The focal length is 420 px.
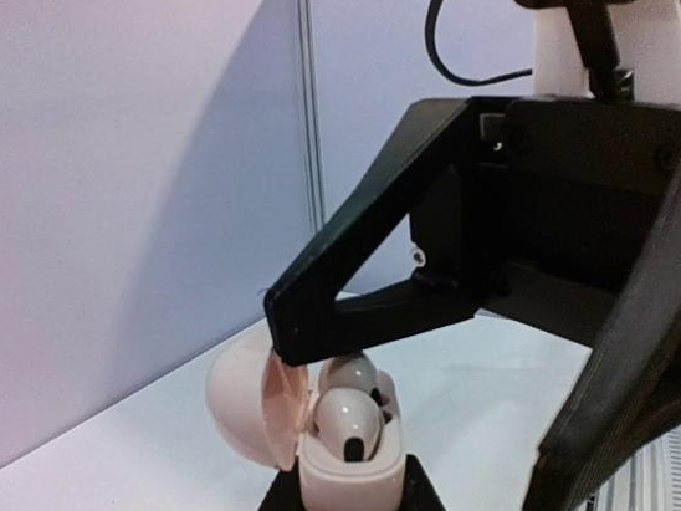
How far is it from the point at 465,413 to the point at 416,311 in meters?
0.550

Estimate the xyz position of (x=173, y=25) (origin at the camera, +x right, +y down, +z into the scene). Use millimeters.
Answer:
(-312, -426, 666)

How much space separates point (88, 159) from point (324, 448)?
67.1cm

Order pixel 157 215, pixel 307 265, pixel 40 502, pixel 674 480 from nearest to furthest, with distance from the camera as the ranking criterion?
pixel 307 265
pixel 674 480
pixel 40 502
pixel 157 215

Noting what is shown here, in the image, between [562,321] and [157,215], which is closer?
[562,321]

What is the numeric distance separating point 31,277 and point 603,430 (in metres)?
0.684

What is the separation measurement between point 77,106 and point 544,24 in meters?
0.669

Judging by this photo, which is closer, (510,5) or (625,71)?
(625,71)

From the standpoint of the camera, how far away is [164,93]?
0.684m

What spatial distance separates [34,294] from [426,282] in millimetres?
630

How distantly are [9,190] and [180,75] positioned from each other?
0.380m

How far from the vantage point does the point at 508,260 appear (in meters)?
0.120

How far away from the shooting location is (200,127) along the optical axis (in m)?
0.766

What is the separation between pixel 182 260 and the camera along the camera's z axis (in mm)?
766

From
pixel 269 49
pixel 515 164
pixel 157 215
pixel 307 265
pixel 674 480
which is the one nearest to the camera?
pixel 307 265

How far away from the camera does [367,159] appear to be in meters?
1.003

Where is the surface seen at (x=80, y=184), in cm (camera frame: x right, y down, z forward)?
(-40.8, -11.0, 57.2)

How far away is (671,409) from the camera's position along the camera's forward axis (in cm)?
5.7

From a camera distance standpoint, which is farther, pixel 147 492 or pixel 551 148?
pixel 147 492

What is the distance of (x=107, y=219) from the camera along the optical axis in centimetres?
62.3

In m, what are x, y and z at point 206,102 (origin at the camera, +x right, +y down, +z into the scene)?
(-0.264, -0.300, 0.769)

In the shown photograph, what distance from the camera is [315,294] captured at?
83 millimetres

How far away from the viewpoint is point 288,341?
0.081 metres
